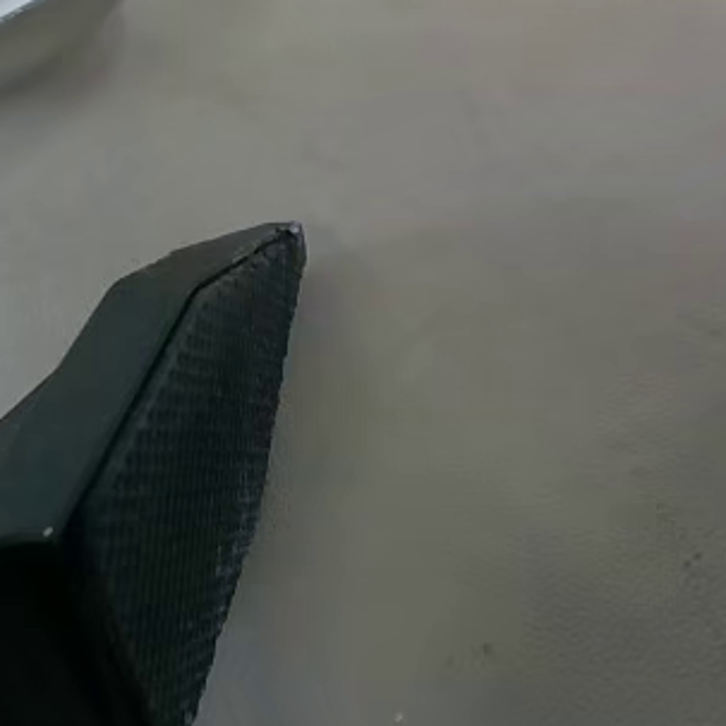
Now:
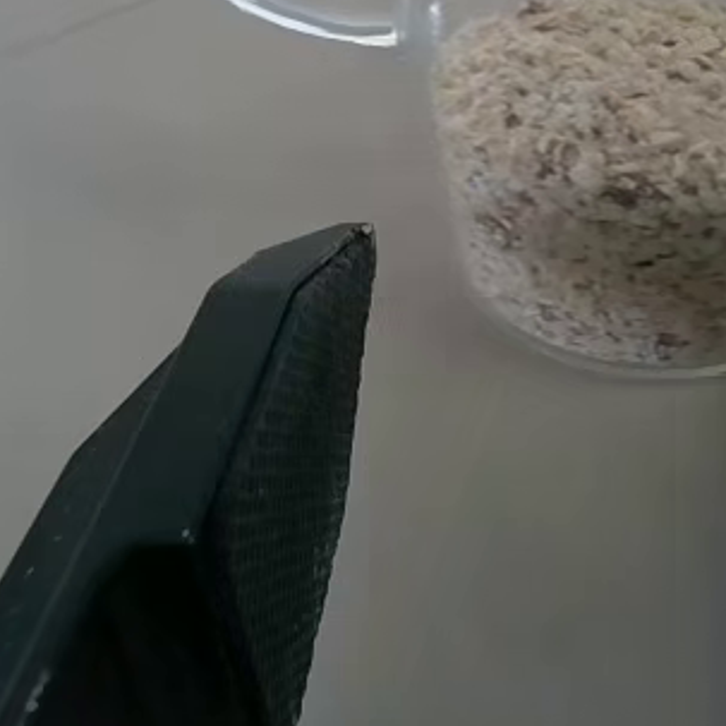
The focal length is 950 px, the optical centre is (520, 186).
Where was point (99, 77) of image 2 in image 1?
out of view
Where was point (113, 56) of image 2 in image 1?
out of view
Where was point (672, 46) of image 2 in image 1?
out of view
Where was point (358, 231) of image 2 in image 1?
on the gripper
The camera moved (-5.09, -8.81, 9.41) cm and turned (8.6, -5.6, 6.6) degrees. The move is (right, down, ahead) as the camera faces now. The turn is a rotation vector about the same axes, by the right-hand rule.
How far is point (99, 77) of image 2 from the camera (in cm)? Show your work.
Same point in image 1: out of view, so can't triangulate
Depth: about 17.0 cm
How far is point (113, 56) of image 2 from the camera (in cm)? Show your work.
Same point in image 1: out of view, so can't triangulate
Depth: about 17.6 cm
